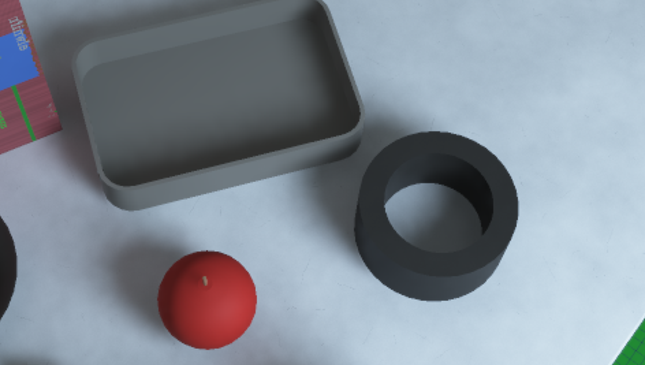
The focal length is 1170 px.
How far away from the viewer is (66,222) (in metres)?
0.839

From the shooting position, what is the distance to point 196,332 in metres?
0.759

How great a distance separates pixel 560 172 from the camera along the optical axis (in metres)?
0.874

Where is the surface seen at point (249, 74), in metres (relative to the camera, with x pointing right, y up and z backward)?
(-0.056, 0.082, -0.896)

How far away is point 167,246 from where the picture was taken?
834mm

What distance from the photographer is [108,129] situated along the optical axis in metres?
0.870

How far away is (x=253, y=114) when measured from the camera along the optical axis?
881 mm

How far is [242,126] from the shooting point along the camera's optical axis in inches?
34.49

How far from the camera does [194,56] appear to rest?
901 mm

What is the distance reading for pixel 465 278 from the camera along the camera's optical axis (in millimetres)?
791
